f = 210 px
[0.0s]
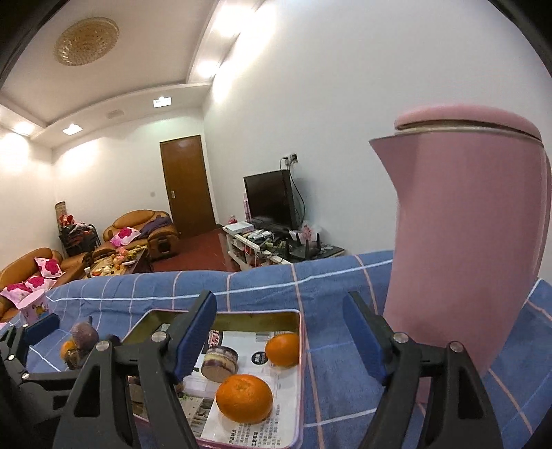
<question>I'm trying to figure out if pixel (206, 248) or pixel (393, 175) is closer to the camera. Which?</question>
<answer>pixel (393, 175)</answer>
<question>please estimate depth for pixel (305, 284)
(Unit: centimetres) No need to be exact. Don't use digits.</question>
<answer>twenty-six centimetres</answer>
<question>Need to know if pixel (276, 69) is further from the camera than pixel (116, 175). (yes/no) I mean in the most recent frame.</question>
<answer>no</answer>
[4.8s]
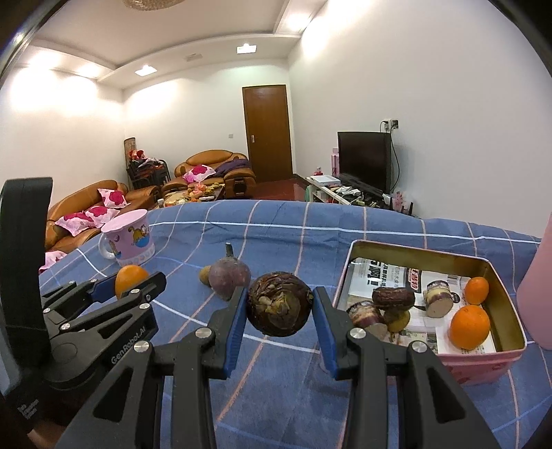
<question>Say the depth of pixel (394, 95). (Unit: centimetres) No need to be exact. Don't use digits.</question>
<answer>one hundred fifteen centimetres</answer>
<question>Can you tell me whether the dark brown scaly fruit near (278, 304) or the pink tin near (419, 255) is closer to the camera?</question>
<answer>the dark brown scaly fruit</answer>
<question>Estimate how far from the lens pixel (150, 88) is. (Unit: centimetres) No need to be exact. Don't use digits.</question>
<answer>three hundred one centimetres</answer>
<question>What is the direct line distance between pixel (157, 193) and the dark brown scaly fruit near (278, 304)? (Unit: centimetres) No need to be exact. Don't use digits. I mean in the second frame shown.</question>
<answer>three hundred seventy-two centimetres</answer>
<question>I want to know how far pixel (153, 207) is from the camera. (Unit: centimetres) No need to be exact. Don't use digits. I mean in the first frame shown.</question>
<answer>three hundred seventy-three centimetres</answer>
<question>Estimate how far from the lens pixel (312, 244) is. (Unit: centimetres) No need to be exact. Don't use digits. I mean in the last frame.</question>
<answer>thirty centimetres</answer>
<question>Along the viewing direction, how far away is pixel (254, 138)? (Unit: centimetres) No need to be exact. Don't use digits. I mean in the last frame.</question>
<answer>three hundred ninety-nine centimetres</answer>
